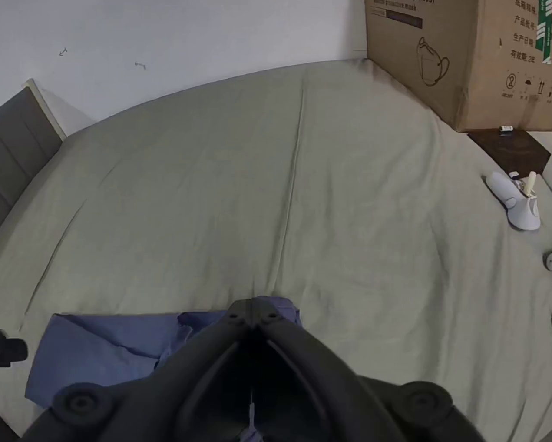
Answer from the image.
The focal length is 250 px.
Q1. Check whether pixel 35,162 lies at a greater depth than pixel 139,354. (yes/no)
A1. Yes.

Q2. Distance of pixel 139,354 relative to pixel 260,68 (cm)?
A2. Around 99.1 cm.

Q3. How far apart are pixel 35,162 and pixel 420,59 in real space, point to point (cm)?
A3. approx 148.6 cm

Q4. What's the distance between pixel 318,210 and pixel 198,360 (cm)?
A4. I get 31.9 cm.

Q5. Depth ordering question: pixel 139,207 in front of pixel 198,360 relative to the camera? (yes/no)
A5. No.

